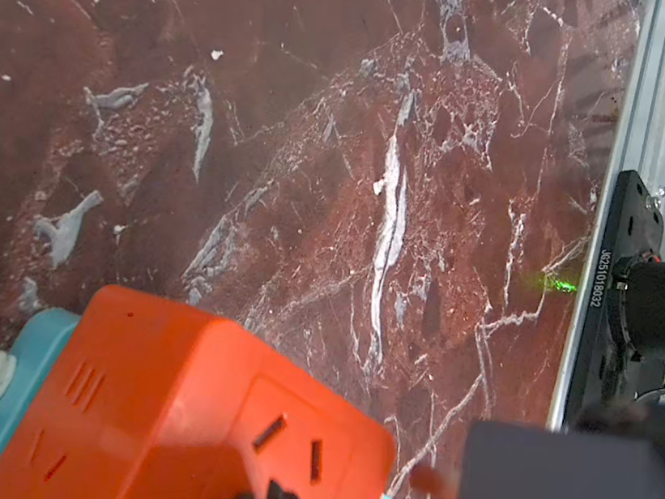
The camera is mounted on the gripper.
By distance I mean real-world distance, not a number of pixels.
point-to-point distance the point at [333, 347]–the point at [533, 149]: 21 cm.
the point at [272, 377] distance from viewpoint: 10 cm.
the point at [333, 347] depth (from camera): 24 cm.
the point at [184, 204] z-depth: 19 cm.
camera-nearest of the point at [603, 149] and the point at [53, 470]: The point at [53, 470].
